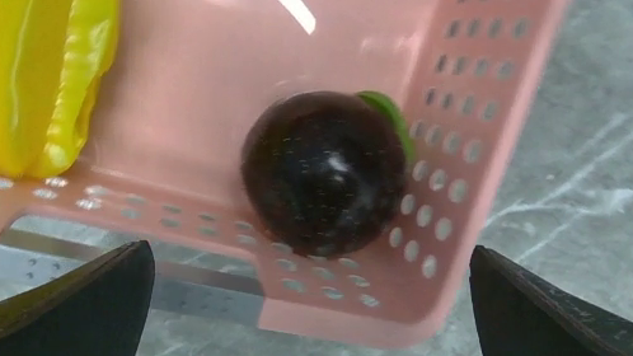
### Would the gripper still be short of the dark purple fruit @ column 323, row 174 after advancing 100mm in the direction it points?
nope

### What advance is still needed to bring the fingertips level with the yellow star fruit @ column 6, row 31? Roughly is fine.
approximately 57mm

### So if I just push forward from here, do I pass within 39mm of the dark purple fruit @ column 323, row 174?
yep

